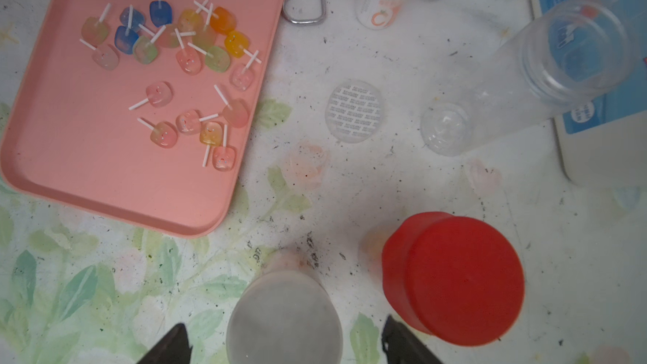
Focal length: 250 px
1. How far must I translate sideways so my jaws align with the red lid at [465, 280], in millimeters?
Right 93 millimeters.
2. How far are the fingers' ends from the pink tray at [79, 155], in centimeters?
26.7 centimeters.
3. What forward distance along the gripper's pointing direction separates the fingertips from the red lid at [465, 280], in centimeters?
3.6 centimeters.
